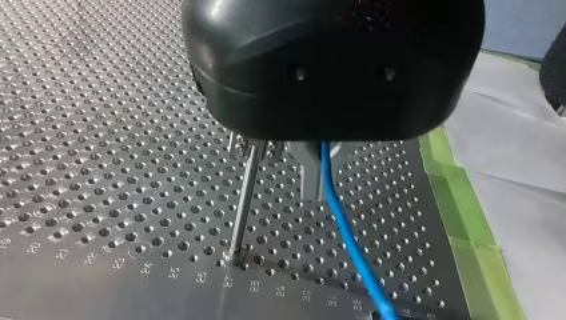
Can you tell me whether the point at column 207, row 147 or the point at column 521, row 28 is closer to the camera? point at column 207, row 147
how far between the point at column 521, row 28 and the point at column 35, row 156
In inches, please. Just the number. 39.0
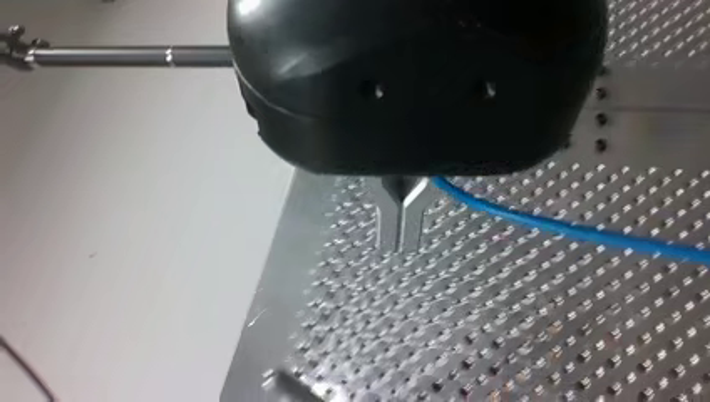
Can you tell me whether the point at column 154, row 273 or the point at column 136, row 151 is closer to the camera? point at column 154, row 273
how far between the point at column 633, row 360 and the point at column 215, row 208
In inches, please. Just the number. 15.9
